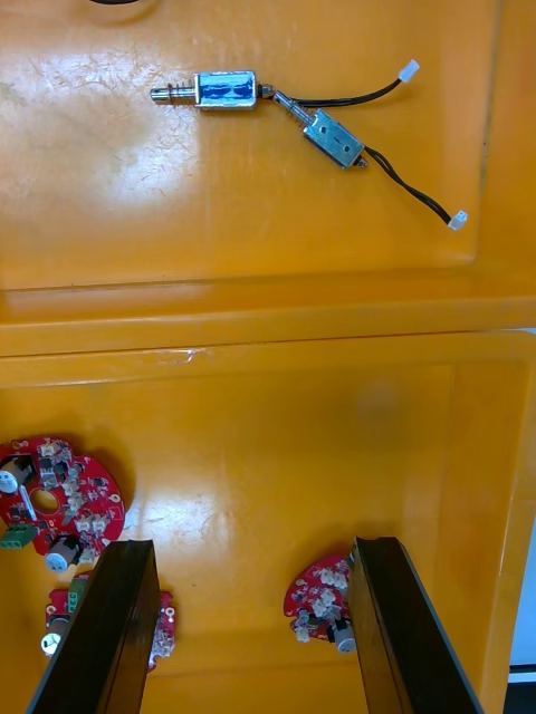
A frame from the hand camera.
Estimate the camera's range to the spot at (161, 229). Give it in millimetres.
241 mm
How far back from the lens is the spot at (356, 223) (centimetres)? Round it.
25 cm
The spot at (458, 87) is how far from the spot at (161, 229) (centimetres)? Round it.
17 cm
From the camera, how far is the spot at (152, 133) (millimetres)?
227 mm
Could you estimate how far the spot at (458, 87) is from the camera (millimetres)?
226 mm
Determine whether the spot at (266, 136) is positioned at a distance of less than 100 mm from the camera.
No
